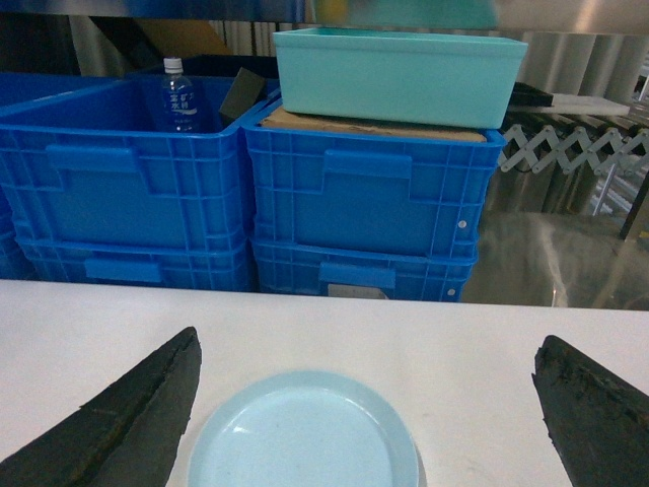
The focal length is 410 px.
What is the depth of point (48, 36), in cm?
106.3
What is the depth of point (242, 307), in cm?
51.7
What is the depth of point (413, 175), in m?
0.494
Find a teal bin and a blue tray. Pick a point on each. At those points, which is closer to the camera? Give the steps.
Teal bin: at (397, 72), depth ≈ 51.2 cm
Blue tray: at (304, 437), depth ≈ 35.9 cm
Comparison: 35.9 < 51.2
Closer to the camera: blue tray
